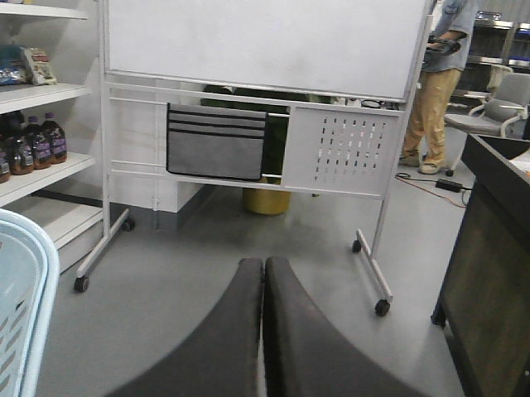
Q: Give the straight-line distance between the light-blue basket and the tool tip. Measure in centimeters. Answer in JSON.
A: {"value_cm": 25.6}
